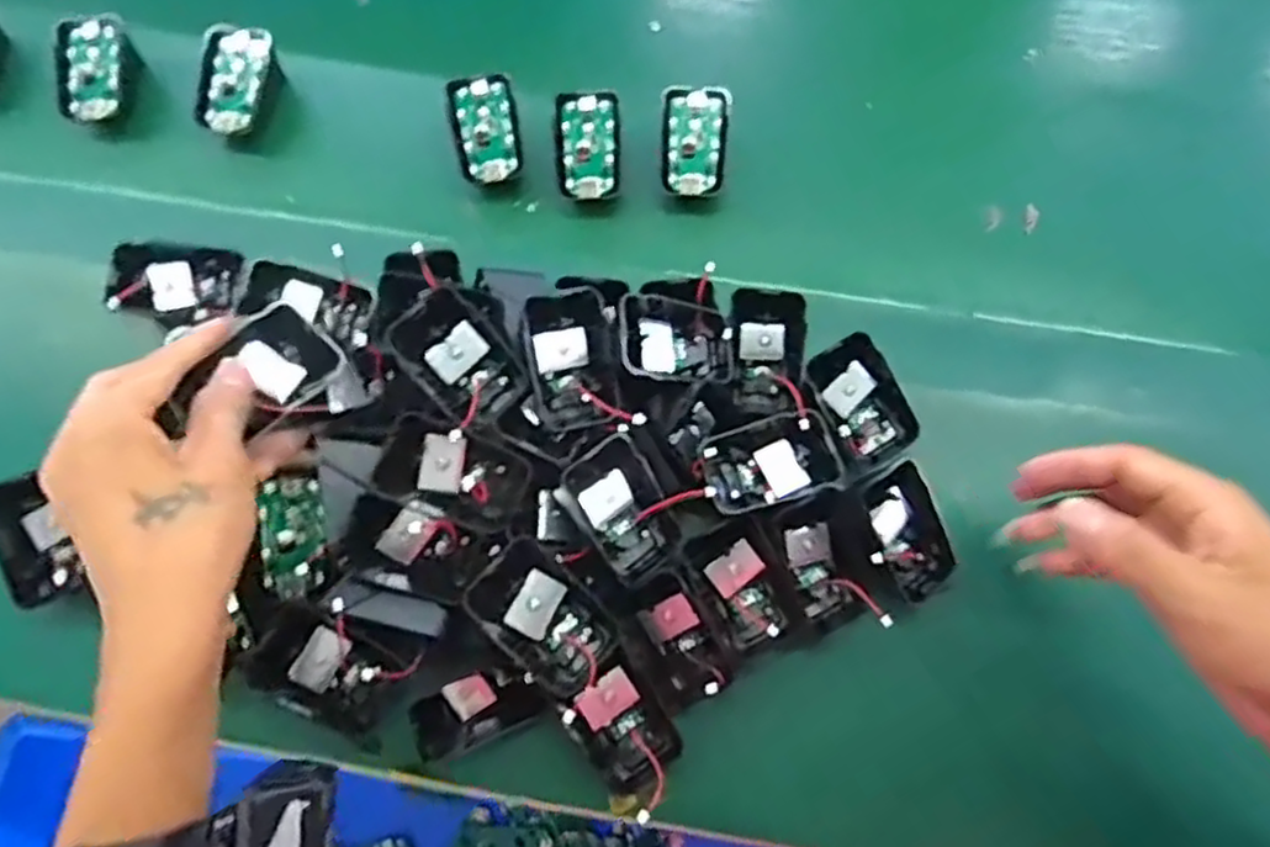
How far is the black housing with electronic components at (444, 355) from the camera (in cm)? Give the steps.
Endpoints: (412, 303), (514, 407)
Real span ≈ 7.4 cm
Span in pixels = √((514 − 412)² + (407 − 303)²) = 146 px
Focal length ≈ 830 px
Distance = focal length × real span / span in pixels = 830 × 7.4 / 146 = 42.1 cm
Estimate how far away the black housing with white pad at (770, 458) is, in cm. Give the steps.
Endpoints: (703, 483), (832, 445)
Real span ≈ 7.1 cm
Span in pixels = √((832 − 703)² + (483 − 445)²) = 134 px
Distance = focal length × real span / span in pixels = 830 × 7.1 / 134 = 44.0 cm
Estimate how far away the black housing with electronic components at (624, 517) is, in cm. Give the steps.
Endpoints: (579, 457), (660, 564)
Real span ≈ 6.9 cm
Span in pixels = √((660 − 579)² + (564 − 457)²) = 134 px
Distance = focal length × real span / span in pixels = 830 × 6.9 / 134 = 42.7 cm
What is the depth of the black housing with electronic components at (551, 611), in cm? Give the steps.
Endpoints: (488, 567), (598, 678)
Real span ≈ 7.5 cm
Span in pixels = √((598 − 488)² + (678 − 567)²) = 156 px
Distance = focal length × real span / span in pixels = 830 × 7.5 / 156 = 39.9 cm
